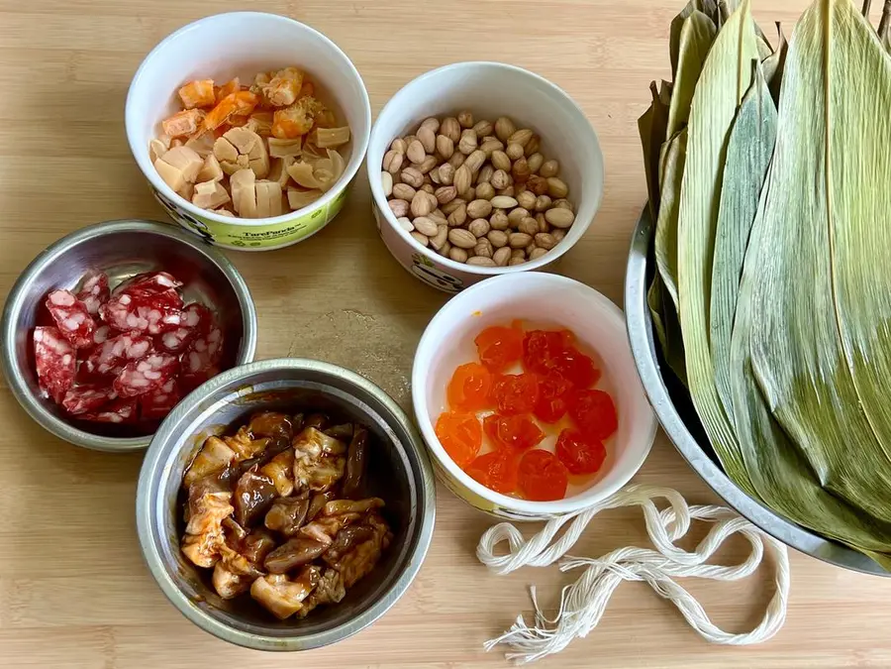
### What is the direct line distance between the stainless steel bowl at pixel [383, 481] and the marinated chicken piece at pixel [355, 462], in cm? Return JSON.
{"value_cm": 2.4}

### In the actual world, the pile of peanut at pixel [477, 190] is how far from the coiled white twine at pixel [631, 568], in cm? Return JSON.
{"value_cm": 22.3}

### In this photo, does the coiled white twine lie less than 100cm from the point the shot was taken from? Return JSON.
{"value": true}

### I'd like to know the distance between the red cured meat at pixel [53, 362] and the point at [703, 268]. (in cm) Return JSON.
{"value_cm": 33.2}

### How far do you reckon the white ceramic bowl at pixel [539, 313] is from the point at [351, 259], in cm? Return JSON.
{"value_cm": 11.1}

